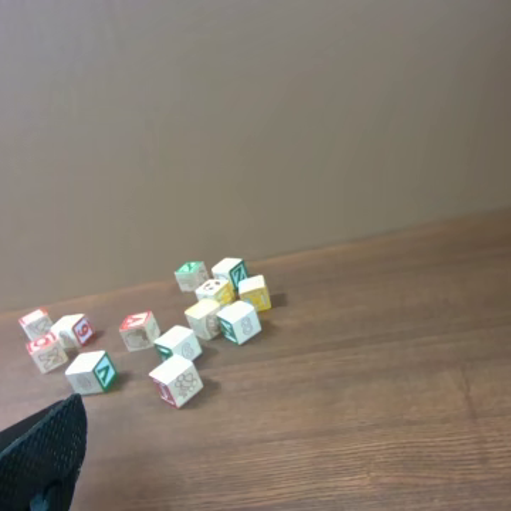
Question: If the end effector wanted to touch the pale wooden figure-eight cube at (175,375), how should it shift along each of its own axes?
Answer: 116 mm left, 188 mm down, 245 mm forward

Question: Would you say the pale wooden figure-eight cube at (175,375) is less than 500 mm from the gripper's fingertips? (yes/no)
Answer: Yes

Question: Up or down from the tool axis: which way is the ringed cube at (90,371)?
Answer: Down

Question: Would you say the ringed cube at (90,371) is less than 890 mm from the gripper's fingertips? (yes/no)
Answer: Yes

